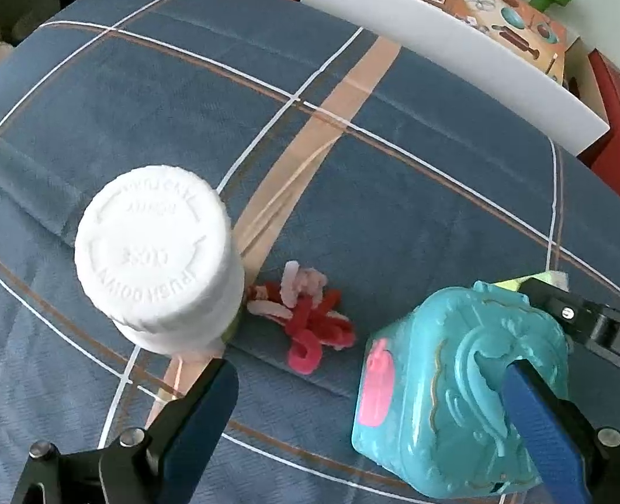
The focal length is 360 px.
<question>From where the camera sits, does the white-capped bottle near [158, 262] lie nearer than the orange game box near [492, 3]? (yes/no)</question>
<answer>Yes.</answer>
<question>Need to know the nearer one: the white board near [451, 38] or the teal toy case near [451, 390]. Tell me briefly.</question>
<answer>Should be the teal toy case.</answer>
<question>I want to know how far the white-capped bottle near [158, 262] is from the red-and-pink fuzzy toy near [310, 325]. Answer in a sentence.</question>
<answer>They're about 0.096m apart.</answer>
